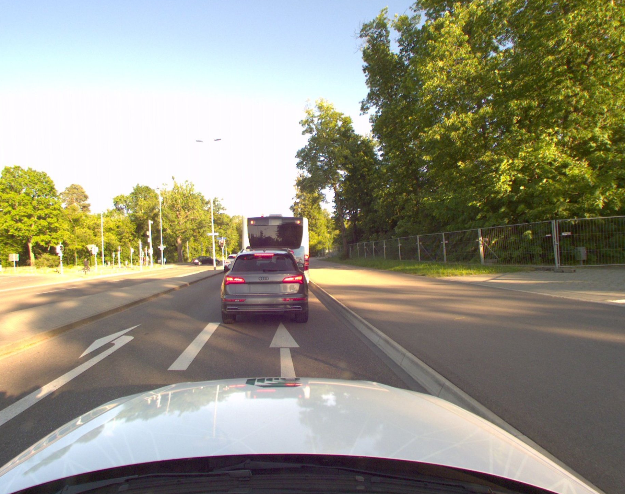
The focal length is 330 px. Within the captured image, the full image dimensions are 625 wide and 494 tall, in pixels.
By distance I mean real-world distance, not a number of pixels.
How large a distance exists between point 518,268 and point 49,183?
79.7m

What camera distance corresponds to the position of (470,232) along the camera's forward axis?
64.5 ft

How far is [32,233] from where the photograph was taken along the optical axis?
5887cm

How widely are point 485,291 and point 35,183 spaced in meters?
80.3

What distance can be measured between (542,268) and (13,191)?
8471 centimetres

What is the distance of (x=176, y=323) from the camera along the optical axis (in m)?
7.00

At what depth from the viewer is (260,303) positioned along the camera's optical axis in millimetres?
6564

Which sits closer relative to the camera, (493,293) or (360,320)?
(360,320)

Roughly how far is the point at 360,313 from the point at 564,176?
15.3 metres

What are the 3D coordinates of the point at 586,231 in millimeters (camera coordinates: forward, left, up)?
(15818, -11429, 620)

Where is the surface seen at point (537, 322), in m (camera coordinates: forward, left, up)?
(6.01, -3.63, -1.24)

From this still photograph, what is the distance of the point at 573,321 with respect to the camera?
6012 mm

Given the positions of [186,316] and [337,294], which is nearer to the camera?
[186,316]

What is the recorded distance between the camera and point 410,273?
16.9 m

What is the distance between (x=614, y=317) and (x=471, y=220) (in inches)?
619

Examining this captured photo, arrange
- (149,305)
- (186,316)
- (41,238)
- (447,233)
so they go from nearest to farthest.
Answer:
(186,316), (149,305), (447,233), (41,238)

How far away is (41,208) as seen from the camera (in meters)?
60.4

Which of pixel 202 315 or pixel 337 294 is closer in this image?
pixel 202 315

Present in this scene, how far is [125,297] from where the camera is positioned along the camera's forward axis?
33.8ft

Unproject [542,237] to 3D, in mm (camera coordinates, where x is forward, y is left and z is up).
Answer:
(16362, -10068, 396)

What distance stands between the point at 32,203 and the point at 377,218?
2627 inches

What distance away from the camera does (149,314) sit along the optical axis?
26.4ft

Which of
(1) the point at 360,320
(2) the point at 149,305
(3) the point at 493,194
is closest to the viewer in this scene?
(1) the point at 360,320
